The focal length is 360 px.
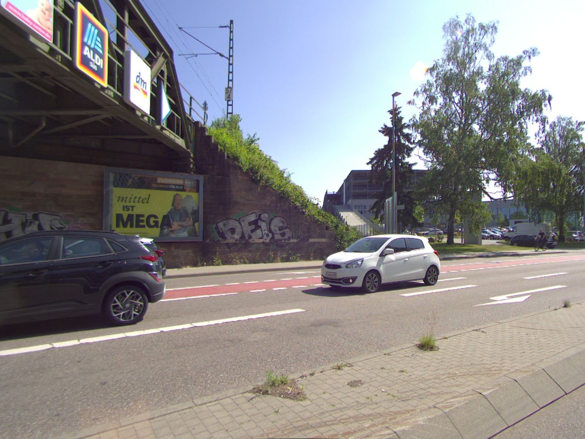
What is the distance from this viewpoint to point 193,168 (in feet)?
56.0

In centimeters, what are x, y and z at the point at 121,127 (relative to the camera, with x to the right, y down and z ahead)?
(-657, -339, 1405)

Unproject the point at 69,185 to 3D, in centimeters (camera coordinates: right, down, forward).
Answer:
(-841, -123, 1383)

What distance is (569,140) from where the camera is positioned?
43.3 metres

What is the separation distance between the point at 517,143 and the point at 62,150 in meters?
37.7

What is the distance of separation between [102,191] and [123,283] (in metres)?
9.35

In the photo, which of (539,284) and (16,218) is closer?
(539,284)

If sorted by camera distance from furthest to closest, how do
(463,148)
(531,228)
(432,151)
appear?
(531,228) > (432,151) > (463,148)

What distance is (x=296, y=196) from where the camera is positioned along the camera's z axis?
1963cm

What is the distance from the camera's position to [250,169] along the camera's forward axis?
1790cm

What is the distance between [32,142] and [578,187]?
5224 centimetres

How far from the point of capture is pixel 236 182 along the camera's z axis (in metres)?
17.5

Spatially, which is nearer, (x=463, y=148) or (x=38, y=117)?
(x=38, y=117)

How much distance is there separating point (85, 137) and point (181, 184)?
4.32 meters

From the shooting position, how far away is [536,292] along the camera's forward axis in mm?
8128

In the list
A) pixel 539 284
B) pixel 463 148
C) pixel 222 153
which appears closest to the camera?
pixel 539 284

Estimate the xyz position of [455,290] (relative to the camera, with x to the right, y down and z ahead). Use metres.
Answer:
(4.01, 1.69, 8.77)

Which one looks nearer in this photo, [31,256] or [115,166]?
[31,256]

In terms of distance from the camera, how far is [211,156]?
17.3 meters

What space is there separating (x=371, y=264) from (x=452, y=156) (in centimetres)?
2713

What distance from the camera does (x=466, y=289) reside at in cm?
888

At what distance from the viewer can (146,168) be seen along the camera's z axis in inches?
588

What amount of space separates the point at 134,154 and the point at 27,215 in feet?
16.3
